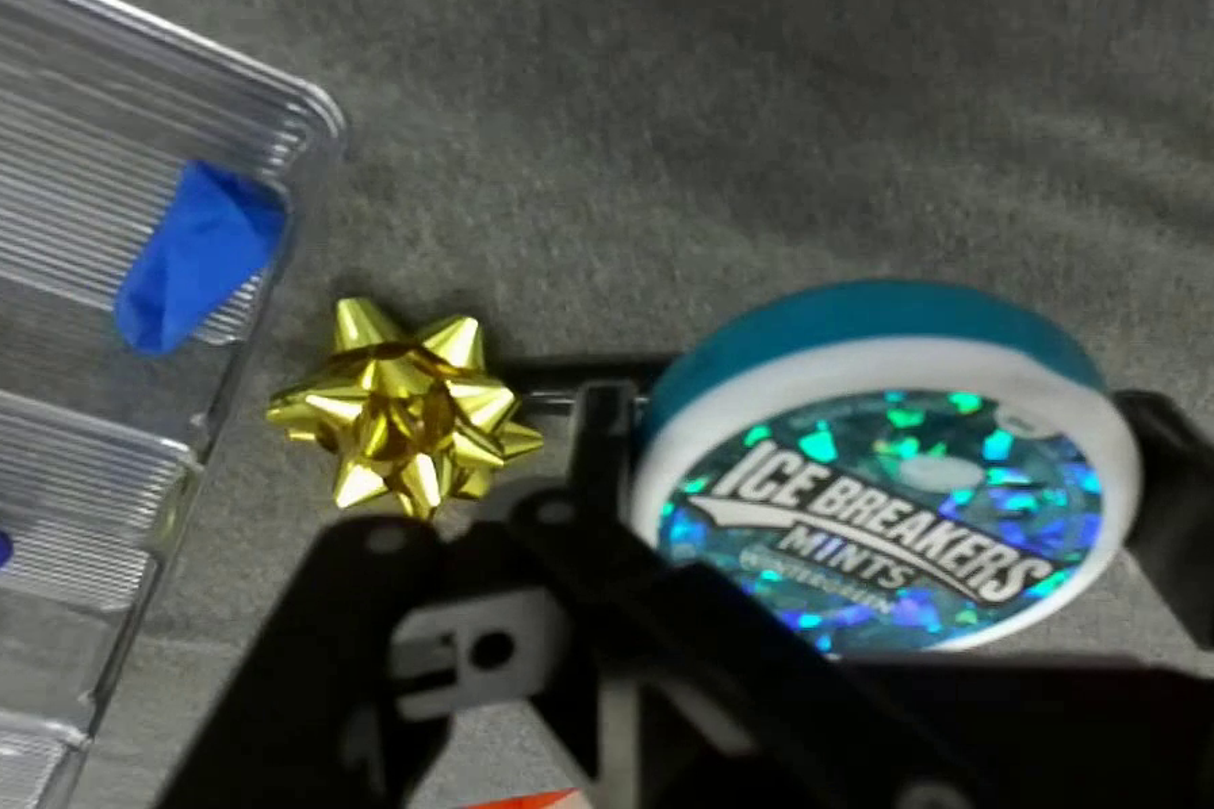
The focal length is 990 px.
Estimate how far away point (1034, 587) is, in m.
0.161
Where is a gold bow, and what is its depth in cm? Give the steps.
Location: (406, 410)
Edges: (335, 323), (475, 500)
Size in pixels = √((475 - 335)² + (500 - 323)²) = 226 px
Real size ≈ 6.3 cm
Depth = focal length · real size / size in pixels = 990 · 6.3 / 226 = 27.6 cm
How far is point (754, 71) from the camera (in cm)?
21.5
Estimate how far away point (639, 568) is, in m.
0.102
